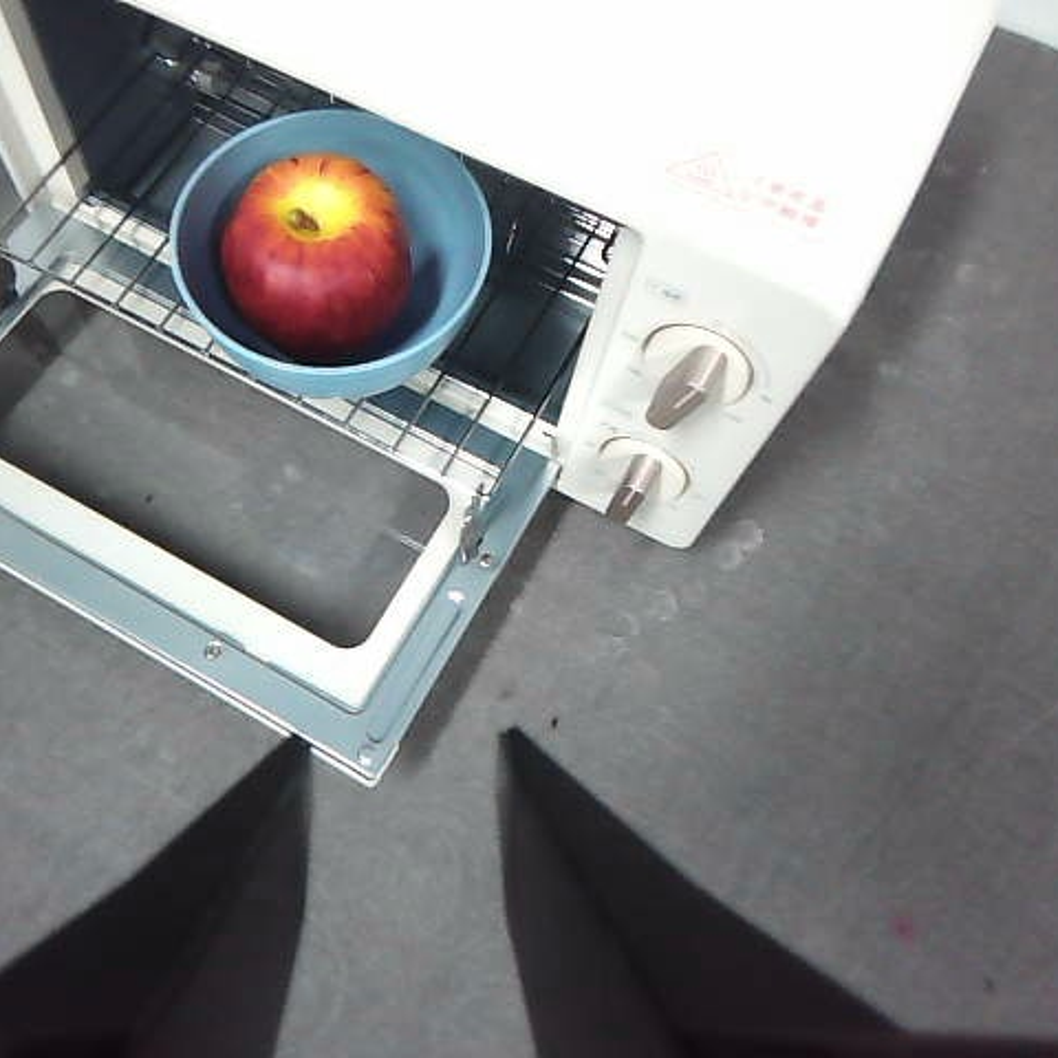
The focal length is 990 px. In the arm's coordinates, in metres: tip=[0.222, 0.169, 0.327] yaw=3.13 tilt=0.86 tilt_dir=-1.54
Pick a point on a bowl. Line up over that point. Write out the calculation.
Bowl: at (439, 309)
Spot straight below the gripper: (428, 967)
Offset right in the picture ≈ 0.005 m
Offset up in the picture ≈ 0.226 m
Picture right, in the arm's axes = (cos(yaw), sin(yaw)) = (cos(3.13), sin(3.13)) = (-1.000, 0.012)
Picture up, in the arm's axes = (-sin(yaw), cos(yaw)) = (-0.012, -1.000)
Move = offset right · picture right + offset up · picture up = 0.005 · (-1.000, 0.012) + 0.226 · (-0.012, -1.000) = (-0.008, -0.226) m
New position = tip + move = (0.222, 0.169) + (-0.008, -0.226) = (0.214, -0.057) m
Length of the move = √((-0.008)² + (-0.226)²) = 0.226 m
Lined up before moving (within 0.02 m)? 0.226 ≥ 0.02, so no
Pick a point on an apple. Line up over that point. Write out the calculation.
Apple: at (318, 254)
Spot straight below the gripper: (428, 967)
Offset right in the picture ≈ -0.039 m
Offset up in the picture ≈ 0.225 m
Picture right, in the arm's axes = (cos(yaw), sin(yaw)) = (cos(3.13), sin(3.13)) = (-1.000, 0.012)
Picture up, in the arm's axes = (-sin(yaw), cos(yaw)) = (-0.012, -1.000)
Move = offset right · picture right + offset up · picture up = -0.039 · (-1.000, 0.012) + 0.225 · (-0.012, -1.000) = (0.036, -0.225) m
New position = tip + move = (0.222, 0.169) + (0.036, -0.225) = (0.258, -0.056) m
Length of the move = √(0.036² + (-0.225)²) = 0.228 m
Lined up before moving (within 0.02 m)? 0.228 ≥ 0.02, so no
